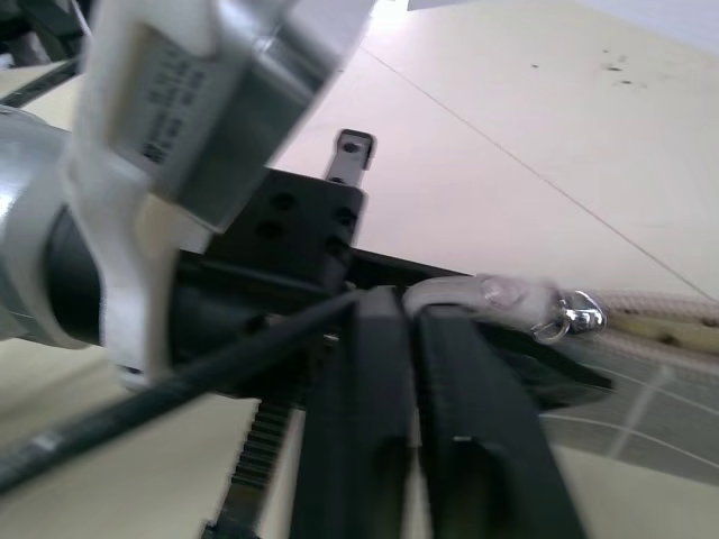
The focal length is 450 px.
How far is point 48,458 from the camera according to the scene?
73 millimetres

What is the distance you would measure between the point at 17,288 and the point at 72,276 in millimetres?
13

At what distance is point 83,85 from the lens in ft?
0.270

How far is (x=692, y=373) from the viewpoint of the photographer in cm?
10.0

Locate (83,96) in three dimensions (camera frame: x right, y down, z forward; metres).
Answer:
(-0.051, -0.033, 0.083)

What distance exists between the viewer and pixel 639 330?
0.323 ft

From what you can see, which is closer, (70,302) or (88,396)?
(70,302)

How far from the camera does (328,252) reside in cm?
11.2

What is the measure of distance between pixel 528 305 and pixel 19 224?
0.383 ft

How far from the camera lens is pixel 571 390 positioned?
10.1 centimetres

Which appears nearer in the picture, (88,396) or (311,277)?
(311,277)

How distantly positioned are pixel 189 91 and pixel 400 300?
0.183 ft

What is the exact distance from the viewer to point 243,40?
0.076m

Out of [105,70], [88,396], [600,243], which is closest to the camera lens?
[105,70]

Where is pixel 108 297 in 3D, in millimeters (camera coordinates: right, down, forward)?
(-56, 6, 100)

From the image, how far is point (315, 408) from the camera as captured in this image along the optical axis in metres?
0.064

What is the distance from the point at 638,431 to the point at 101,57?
14.9cm

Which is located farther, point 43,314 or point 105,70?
point 43,314

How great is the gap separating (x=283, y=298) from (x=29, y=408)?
0.567 feet

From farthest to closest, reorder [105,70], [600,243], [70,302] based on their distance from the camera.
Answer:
[600,243] > [70,302] > [105,70]

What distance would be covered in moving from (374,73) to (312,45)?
0.425m

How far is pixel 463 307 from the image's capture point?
0.293 feet

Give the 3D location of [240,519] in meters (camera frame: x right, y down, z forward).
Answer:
(-0.026, 0.057, 0.101)
